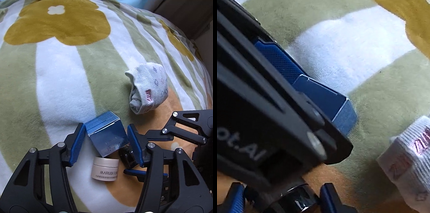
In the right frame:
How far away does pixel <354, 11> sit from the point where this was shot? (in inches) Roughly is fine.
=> 8 in
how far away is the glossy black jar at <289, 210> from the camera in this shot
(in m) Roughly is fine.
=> 0.10 m
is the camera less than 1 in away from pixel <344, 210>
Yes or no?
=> no
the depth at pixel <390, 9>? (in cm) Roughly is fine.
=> 22 cm
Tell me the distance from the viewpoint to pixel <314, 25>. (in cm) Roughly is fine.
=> 17 cm
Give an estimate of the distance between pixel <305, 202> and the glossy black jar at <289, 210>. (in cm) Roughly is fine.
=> 1 cm
